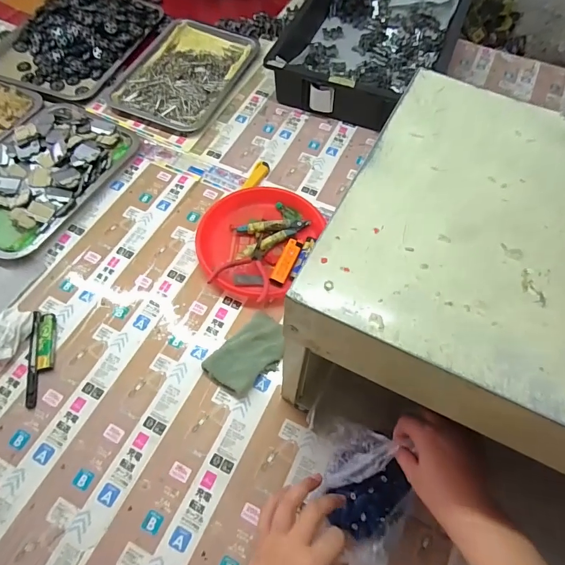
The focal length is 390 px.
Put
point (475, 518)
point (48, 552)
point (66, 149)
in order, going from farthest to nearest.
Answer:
point (66, 149) > point (48, 552) > point (475, 518)

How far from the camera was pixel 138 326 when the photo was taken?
1.794 feet

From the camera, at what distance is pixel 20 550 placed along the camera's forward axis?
0.413 meters

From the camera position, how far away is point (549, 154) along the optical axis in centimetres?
33.4

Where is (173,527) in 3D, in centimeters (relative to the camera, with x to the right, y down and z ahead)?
(-12.0, 26.9, 43.0)

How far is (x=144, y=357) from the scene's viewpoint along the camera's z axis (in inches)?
20.70

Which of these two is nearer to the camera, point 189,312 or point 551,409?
point 551,409

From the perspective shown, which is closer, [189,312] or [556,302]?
[556,302]

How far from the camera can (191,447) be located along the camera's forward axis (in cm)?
47.2

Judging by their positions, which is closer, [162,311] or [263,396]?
[263,396]

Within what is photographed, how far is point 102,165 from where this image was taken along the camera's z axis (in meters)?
0.659

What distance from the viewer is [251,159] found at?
70.4 cm

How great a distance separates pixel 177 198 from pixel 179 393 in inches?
12.97

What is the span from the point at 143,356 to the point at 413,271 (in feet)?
1.287

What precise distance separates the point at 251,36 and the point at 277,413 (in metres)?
0.782

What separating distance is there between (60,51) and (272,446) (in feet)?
2.813

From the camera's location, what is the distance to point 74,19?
815 mm

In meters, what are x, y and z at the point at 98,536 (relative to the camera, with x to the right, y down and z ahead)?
(-0.200, 0.276, 0.424)

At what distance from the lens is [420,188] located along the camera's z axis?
309 mm

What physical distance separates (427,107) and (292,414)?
14.77 inches

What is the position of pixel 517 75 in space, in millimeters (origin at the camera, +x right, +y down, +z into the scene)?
(494, -436, 823)

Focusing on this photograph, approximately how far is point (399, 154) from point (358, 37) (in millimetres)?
684

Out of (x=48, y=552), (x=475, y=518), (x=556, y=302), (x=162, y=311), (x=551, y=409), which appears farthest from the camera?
(x=162, y=311)
